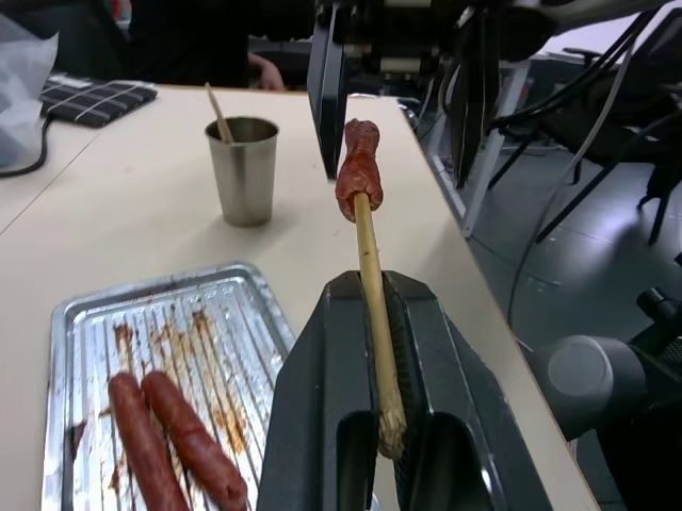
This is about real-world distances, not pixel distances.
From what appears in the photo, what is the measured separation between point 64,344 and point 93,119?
1.348 feet

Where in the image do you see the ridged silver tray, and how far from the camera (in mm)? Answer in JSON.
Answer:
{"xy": [75, 352], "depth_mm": 260}

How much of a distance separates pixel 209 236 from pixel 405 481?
1.119 feet

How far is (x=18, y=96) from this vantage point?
0.468 metres

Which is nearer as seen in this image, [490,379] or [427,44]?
[490,379]

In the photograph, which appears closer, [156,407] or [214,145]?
[156,407]

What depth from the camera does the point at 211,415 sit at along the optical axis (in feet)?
0.762

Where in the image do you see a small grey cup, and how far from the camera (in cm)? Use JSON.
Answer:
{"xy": [246, 167], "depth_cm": 35.5}

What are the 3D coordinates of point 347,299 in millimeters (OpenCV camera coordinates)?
(2, 8, 76)

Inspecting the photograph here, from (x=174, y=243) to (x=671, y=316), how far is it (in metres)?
0.682

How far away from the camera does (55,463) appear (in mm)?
206

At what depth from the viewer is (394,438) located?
6.3cm

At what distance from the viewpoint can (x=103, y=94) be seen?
0.626 m

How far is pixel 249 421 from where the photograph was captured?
229 millimetres

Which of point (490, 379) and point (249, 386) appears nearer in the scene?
point (490, 379)

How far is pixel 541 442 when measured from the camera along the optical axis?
239mm

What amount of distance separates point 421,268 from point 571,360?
205mm

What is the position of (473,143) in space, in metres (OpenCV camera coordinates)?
(0.058, -0.048, 0.179)

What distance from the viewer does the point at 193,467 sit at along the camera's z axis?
201 millimetres

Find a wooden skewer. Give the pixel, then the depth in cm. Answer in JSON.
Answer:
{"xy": [368, 244], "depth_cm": 10.3}
